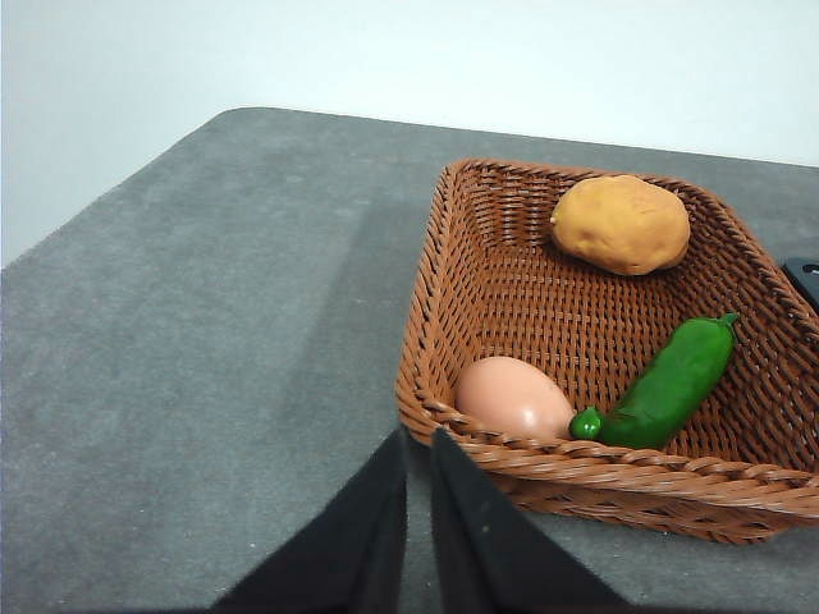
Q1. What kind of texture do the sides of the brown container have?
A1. Woven wicker

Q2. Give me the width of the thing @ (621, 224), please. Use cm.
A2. approx. 6.2 cm

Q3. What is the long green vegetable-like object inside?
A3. A brown basket

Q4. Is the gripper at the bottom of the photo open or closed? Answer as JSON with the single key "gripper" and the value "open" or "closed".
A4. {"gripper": "closed"}

